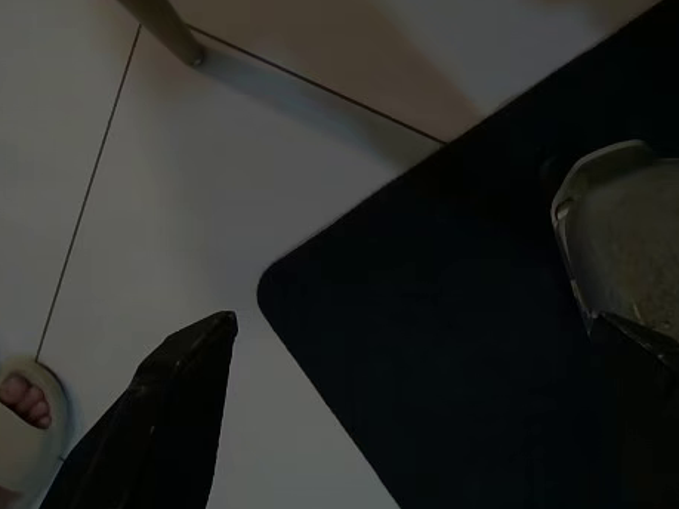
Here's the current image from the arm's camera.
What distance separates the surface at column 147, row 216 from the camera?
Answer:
0.561 metres
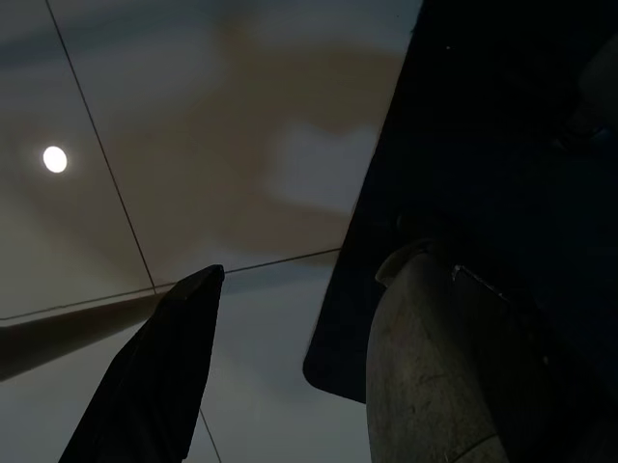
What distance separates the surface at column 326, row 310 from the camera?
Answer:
0.598 metres
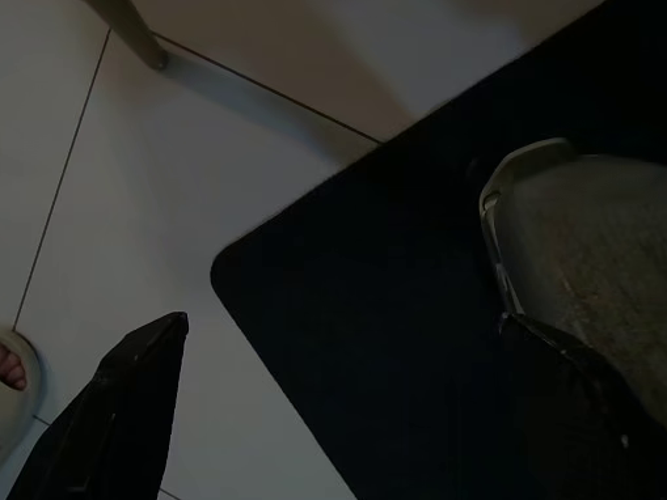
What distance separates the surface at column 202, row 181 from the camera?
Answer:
0.524 metres
